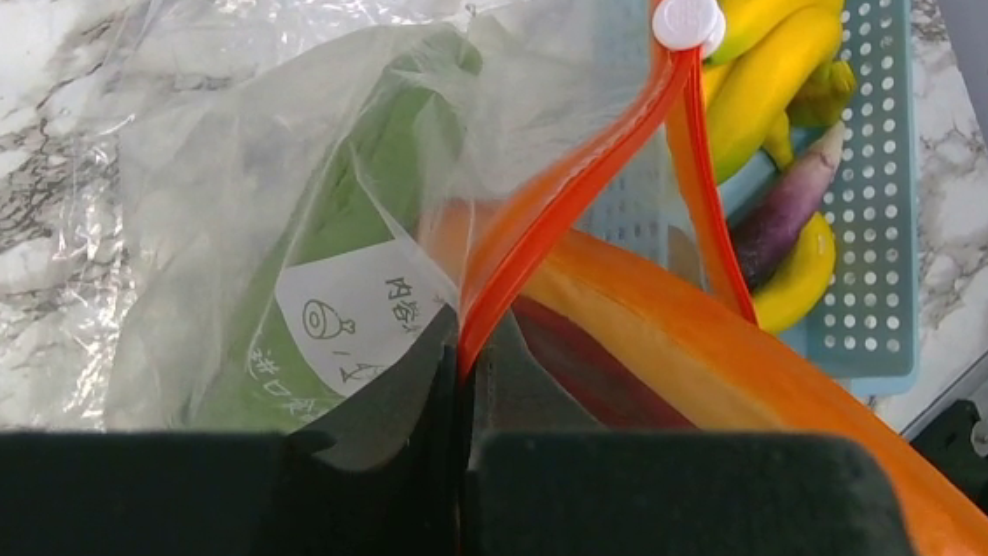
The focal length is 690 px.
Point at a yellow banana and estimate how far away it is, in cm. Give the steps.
Location: (789, 296)
Edge pixels: (782, 264), (823, 295)
Span in pixels = √((823 − 782)² + (295 − 264)²) = 51 px
Physical span ≈ 3.5 cm
Distance = focal length × physical span / span in pixels = 690 × 3.5 / 51 = 47.4 cm
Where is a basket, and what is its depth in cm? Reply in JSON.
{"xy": [859, 333], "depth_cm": 46.6}
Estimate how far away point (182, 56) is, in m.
0.339
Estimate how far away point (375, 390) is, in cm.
9.3
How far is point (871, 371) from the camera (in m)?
0.449
